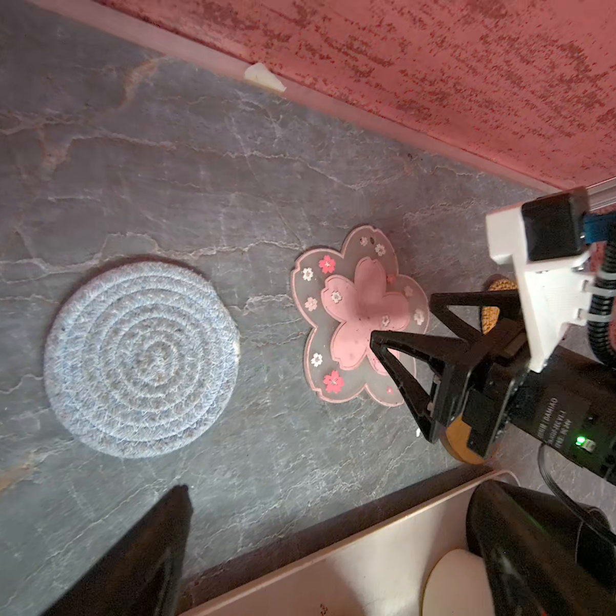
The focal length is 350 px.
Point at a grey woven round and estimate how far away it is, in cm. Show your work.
Position in the image: (142, 345)
Edges: (90, 282), (191, 440)
Apparent span = √((191 - 90)² + (440 - 282)²) = 188 px
True span ≈ 10.5 cm
Distance from the camera = focal length · true span / apparent span = 350 · 10.5 / 188 = 19.5 cm
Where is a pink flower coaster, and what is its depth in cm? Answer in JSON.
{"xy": [351, 291], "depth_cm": 30.4}
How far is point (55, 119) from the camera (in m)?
0.202
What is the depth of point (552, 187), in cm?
59.3
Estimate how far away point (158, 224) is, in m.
0.226
